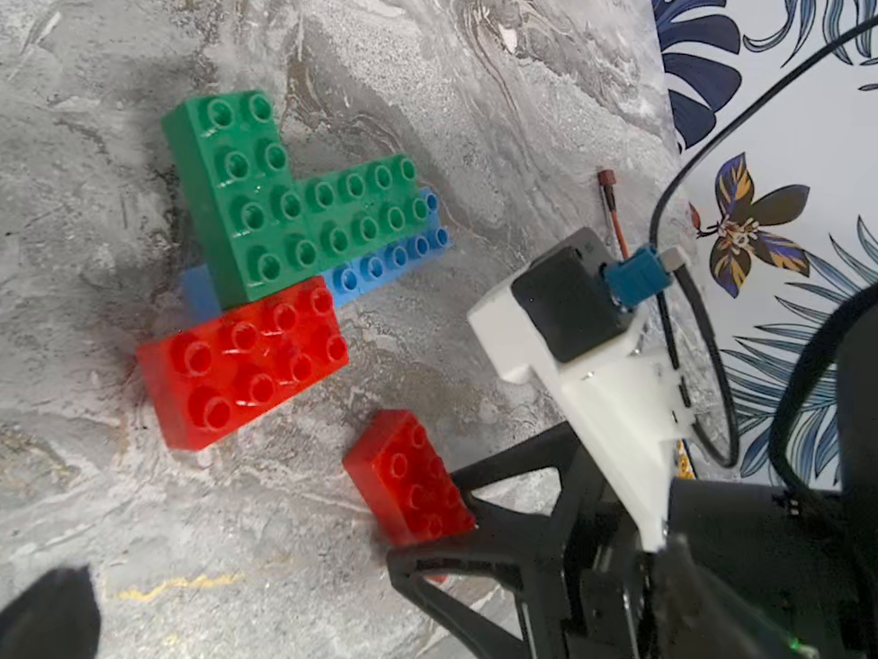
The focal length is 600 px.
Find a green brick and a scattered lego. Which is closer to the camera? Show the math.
Green brick: at (232, 162), depth ≈ 19.5 cm
Scattered lego: at (394, 465), depth ≈ 24.9 cm
Compare the depths: 19.5 < 24.9
Closer to the camera: green brick
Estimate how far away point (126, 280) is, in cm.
20.4
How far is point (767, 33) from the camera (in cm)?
62.0
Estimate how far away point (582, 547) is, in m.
0.207
